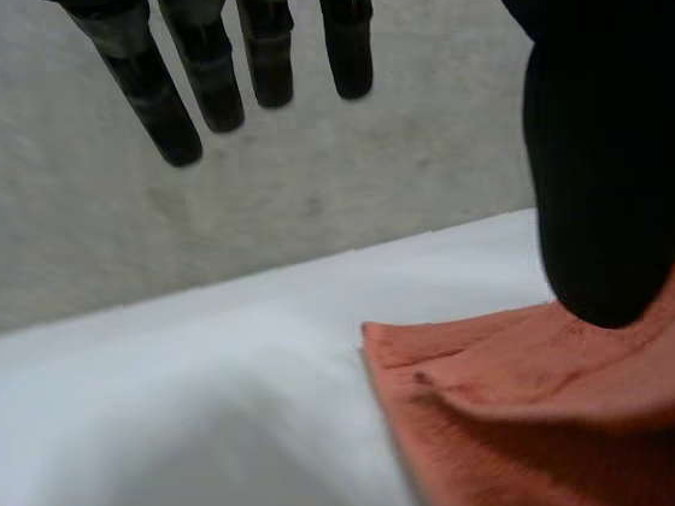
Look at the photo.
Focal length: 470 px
Question: Does point (234, 434) lie farther from the camera than point (257, 337)?
Answer: no

Question: i need the depth for point (479, 266)
[centimeters] A rough figure will do.
Answer: roughly 42 cm

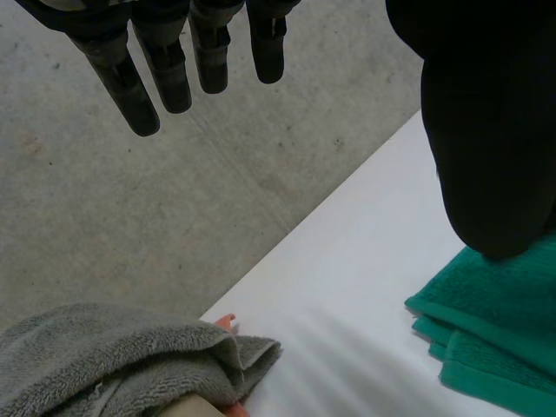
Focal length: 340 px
Question: Does point (175, 328) lie farther from the camera than point (37, 301)?
Answer: no

Question: i need the depth for point (201, 180)
[centimeters] A rough figure will do.
Answer: roughly 65 cm

